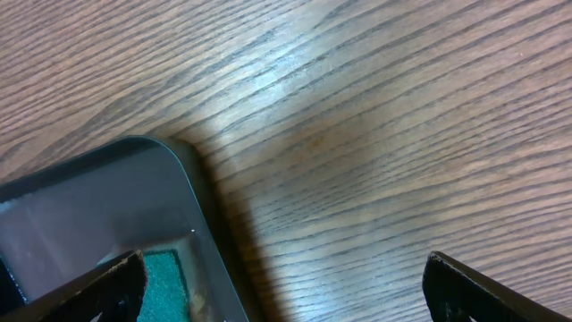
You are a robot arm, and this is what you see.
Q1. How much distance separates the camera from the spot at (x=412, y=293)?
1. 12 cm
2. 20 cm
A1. 2

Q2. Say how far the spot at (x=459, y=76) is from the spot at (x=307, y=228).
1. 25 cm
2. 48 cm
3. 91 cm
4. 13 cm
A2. 4

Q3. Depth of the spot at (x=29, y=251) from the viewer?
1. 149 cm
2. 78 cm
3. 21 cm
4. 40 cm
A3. 3

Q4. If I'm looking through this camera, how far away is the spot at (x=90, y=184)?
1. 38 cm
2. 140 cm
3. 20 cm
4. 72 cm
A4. 3

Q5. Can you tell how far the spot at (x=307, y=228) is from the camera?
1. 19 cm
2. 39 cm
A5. 1

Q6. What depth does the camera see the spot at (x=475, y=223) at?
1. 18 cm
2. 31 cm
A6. 1

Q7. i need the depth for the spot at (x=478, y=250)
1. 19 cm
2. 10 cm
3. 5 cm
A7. 1

